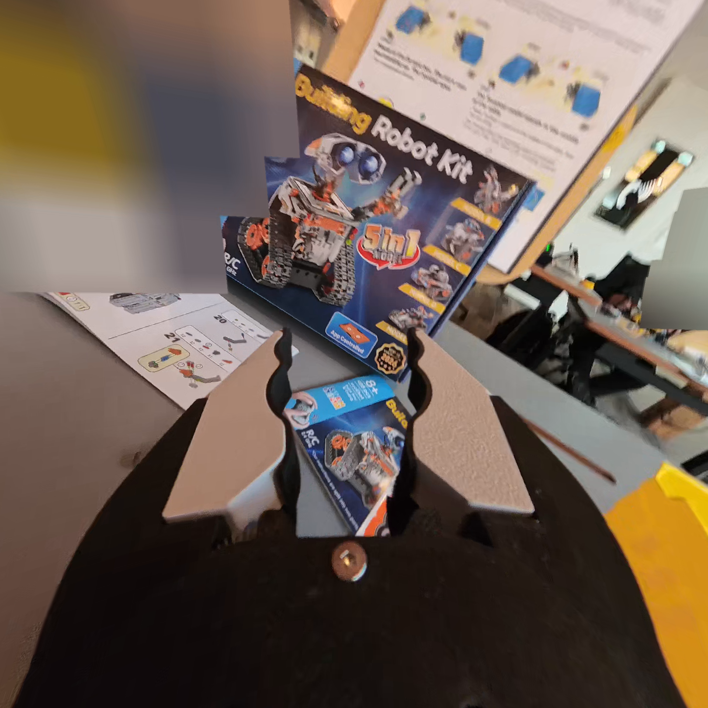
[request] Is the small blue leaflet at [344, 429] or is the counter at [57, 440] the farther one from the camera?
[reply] the small blue leaflet
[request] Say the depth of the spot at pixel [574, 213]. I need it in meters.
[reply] 3.313 m
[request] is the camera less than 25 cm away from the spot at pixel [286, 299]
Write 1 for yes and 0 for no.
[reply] 0
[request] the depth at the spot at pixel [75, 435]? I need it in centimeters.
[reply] 17.9 cm
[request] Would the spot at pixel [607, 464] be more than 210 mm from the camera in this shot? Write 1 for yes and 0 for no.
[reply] 1
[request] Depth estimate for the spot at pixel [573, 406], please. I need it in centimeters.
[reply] 48.3 cm
